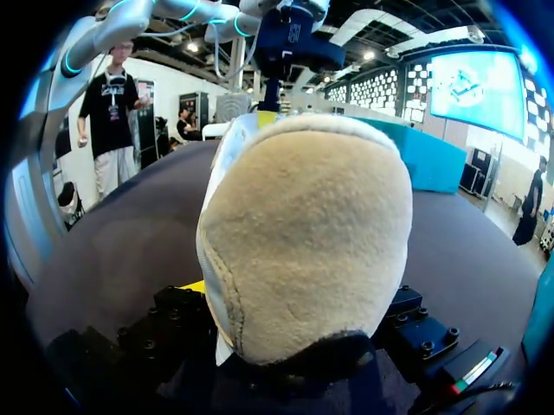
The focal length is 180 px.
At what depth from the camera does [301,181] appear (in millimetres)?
45

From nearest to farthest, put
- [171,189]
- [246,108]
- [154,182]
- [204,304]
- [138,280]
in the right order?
[204,304] < [138,280] < [171,189] < [154,182] < [246,108]

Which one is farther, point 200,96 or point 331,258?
point 200,96

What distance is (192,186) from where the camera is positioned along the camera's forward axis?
0.297m

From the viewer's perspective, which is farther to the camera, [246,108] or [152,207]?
[246,108]

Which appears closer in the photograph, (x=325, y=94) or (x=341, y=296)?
(x=341, y=296)

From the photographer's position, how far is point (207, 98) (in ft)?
12.664

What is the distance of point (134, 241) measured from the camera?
15.6 cm

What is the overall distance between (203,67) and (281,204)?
646.5cm

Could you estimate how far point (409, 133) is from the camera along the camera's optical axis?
288 mm

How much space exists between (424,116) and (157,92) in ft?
22.258

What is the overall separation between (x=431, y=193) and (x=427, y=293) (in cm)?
35.4

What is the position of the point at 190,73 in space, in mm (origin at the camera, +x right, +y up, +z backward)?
(-2868, 4025, -3538)

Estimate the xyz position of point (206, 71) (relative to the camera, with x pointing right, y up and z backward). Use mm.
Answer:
(-2560, 4390, -3948)

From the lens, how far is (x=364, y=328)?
1.81 inches

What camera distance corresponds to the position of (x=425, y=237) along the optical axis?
200 millimetres

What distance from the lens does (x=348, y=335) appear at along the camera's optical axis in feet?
0.141

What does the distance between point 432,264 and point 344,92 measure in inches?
276.04

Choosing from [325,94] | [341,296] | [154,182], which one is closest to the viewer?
[341,296]

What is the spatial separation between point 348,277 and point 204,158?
52.1cm

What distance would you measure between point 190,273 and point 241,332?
0.375 feet

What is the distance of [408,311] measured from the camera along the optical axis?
6.0cm

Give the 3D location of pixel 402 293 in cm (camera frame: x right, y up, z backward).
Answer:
(5.4, -3.9, -6.9)
